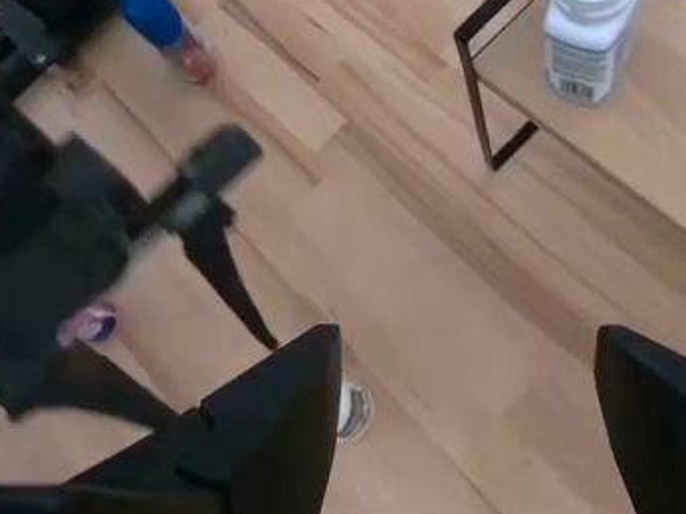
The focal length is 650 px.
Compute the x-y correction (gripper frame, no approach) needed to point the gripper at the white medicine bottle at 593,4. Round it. Go 3 inches right and 2 inches up.
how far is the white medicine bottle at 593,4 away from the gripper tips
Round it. The gap is 9 inches.
